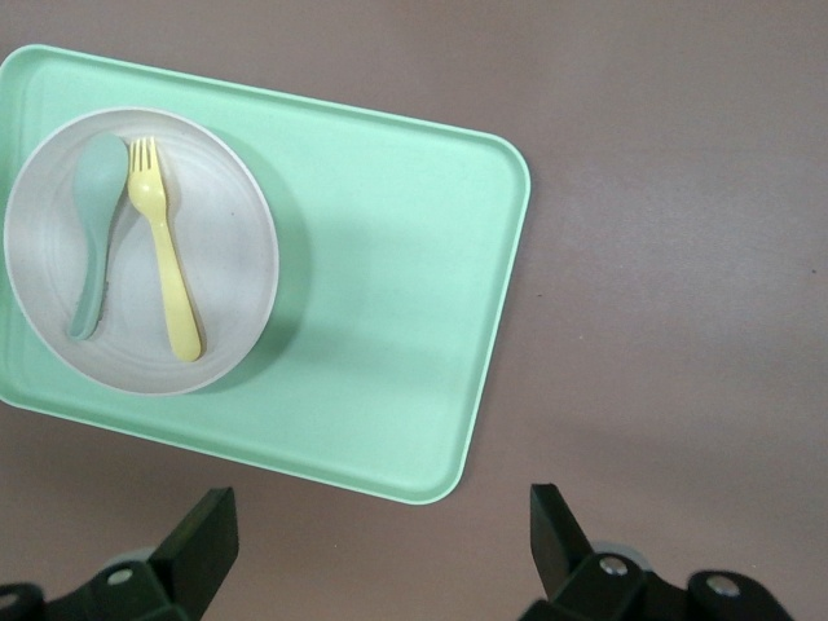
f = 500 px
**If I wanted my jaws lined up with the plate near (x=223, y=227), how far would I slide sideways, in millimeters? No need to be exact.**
left: 124

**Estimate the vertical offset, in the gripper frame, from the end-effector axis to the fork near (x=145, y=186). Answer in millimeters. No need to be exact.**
up: 124

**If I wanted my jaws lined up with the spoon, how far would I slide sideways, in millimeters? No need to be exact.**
left: 199

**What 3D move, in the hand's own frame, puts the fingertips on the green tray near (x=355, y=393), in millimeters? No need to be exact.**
left: 32, down: 23, forward: 200

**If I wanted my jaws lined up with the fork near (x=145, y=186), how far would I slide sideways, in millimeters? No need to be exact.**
left: 173

